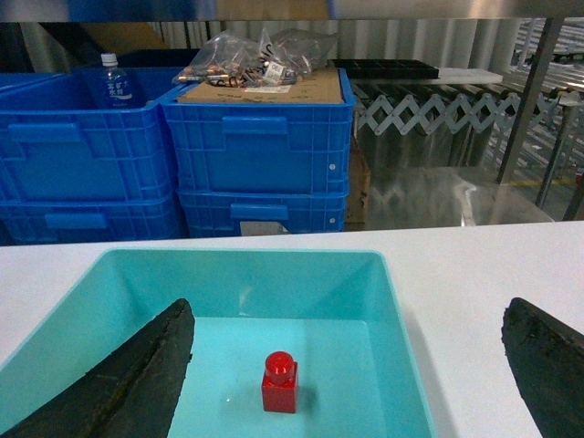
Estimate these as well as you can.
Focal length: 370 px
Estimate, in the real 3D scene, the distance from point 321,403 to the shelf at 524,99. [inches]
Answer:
52.0 in.
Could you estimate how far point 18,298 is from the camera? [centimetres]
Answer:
49.3 cm.
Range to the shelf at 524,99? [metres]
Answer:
1.250 m.
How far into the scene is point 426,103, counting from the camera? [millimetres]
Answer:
1448 mm.
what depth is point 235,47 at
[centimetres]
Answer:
76.2 cm.
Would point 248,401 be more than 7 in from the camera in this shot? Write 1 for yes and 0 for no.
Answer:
1
